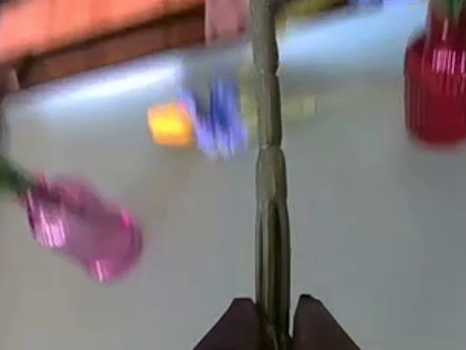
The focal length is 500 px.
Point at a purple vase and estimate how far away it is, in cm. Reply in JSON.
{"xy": [81, 226], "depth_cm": 41.0}
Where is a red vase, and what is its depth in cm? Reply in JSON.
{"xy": [451, 51], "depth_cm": 32.7}
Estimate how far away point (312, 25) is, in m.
0.467
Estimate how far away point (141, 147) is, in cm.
51.3
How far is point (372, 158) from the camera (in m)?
0.425
